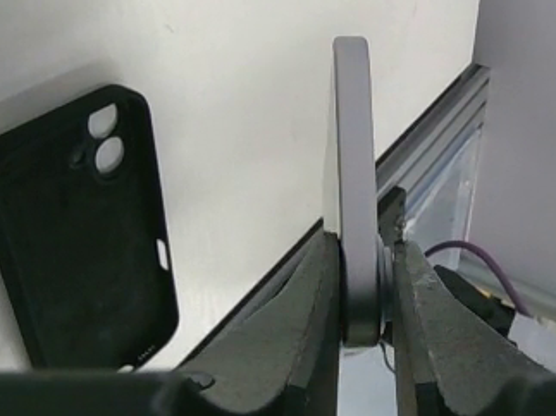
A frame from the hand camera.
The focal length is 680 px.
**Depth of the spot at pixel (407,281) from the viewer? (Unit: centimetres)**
About 11.2 cm.

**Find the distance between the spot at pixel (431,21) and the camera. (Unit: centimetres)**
About 53.4 cm.

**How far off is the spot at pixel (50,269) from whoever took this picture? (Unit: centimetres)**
About 29.4 cm.

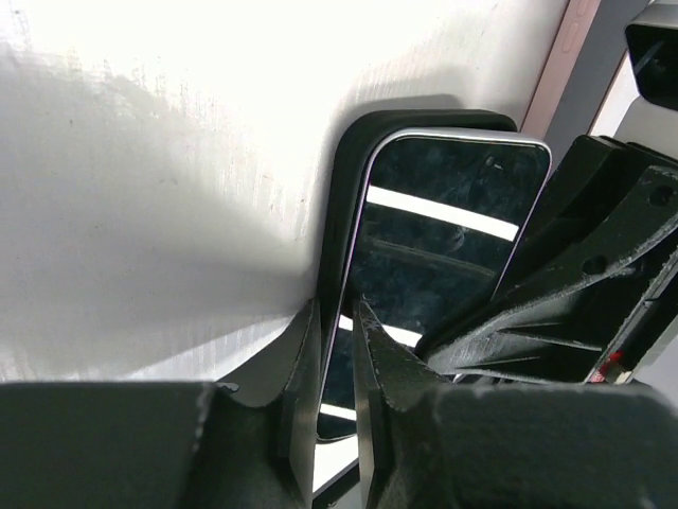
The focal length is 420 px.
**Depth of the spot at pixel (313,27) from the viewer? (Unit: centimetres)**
About 9.5 cm.

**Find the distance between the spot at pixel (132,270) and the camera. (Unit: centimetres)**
About 9.4 cm.

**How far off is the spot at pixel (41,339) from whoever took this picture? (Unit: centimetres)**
About 8.7 cm.

